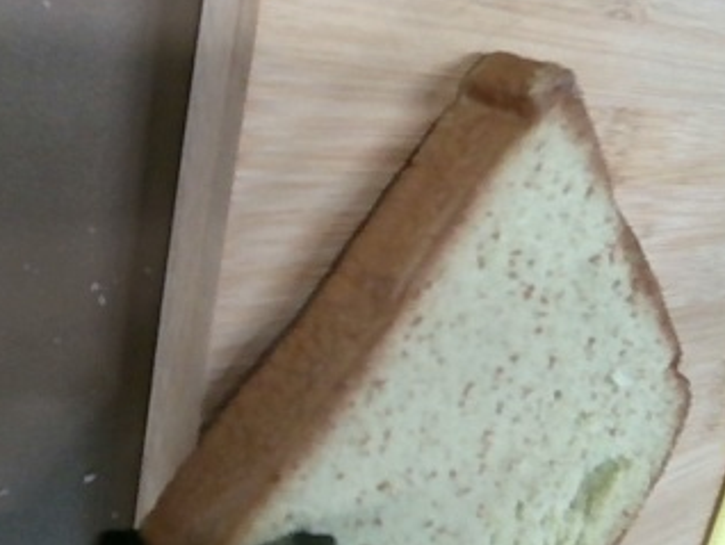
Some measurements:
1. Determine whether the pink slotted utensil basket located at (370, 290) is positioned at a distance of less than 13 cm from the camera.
I can't answer that: there isn't a pink slotted utensil basket in the photo.
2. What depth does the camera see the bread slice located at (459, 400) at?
17.2 cm
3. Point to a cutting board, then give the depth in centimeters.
(345, 12), 14.8 cm
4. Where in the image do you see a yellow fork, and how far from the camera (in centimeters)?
I can't answer that: there isn't a yellow fork in the photo.
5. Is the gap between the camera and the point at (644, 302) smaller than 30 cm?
yes
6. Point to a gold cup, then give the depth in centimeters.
I can't see the gold cup here.
